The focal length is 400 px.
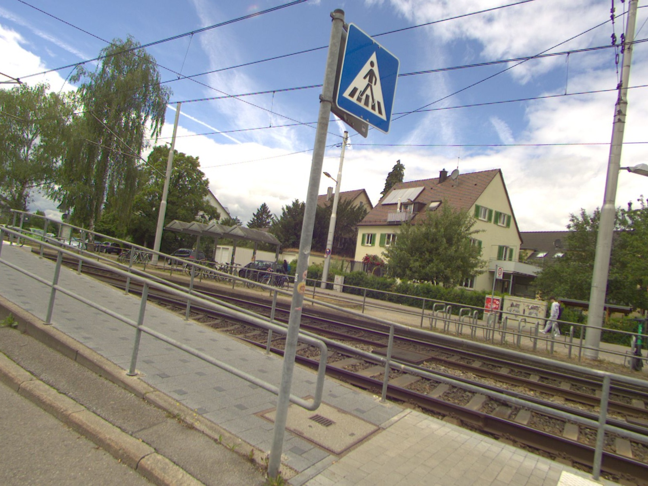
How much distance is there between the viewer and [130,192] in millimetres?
28629

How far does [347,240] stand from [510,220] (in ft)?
66.2

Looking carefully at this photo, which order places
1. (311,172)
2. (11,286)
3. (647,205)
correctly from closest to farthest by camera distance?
1. (311,172)
2. (11,286)
3. (647,205)

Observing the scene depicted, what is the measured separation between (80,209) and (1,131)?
585 inches

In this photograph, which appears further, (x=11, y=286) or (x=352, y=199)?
(x=352, y=199)

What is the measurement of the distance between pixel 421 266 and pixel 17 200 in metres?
32.5

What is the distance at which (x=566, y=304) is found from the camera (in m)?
23.5

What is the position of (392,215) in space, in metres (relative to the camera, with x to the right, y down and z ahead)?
(6.50, -2.51, 38.19)

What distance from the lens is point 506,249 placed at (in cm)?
3634

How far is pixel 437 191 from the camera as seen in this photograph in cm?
3869

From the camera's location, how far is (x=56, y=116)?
2532 cm

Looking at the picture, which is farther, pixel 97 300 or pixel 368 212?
pixel 368 212

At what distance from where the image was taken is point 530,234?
53.3 m

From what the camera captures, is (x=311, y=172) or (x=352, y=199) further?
(x=352, y=199)

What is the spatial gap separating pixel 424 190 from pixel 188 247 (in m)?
30.0

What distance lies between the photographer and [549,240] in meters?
49.9

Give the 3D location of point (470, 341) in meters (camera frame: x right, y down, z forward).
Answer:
(3.95, 2.57, 10.82)

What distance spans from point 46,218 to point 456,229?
2360 centimetres

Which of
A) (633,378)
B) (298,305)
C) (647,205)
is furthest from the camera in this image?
(647,205)

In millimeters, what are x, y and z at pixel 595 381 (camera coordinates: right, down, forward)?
(5570, 2735, 8203)

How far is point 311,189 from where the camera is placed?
8.86 ft

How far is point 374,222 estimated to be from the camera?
4145 cm

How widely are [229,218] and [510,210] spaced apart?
4132 centimetres
